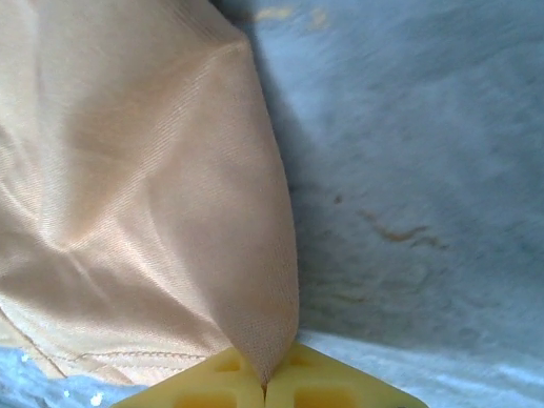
Question: What's the camera depth reading for point x=309, y=106 in centimetres? Round it.
Answer: 7 centimeters

Question: Which is further off, point x=459, y=324 or point x=497, y=89?
Answer: point x=459, y=324

Question: What depth does the camera see point x=397, y=327 at in centimetres? Round it.
Answer: 9 centimeters

